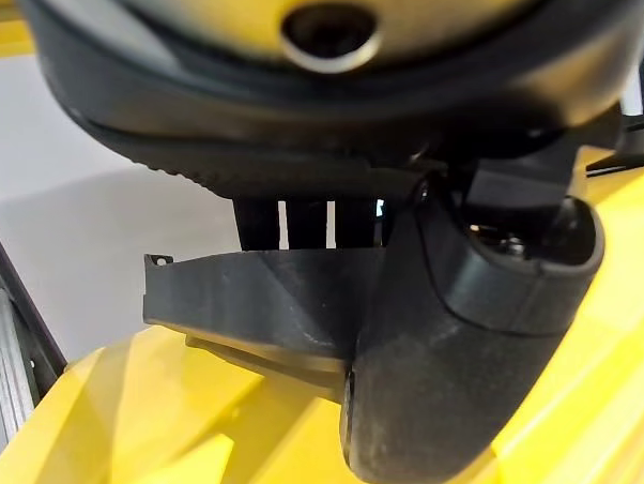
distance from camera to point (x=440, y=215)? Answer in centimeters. Around 6.2 centimeters
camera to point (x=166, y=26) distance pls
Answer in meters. Around 0.047 meters
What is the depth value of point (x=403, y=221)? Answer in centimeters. Around 7.0 centimeters
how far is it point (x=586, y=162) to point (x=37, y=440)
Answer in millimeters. Around 261 millimeters
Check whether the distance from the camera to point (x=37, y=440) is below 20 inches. Yes
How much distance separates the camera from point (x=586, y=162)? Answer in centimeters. Around 6.1 centimeters
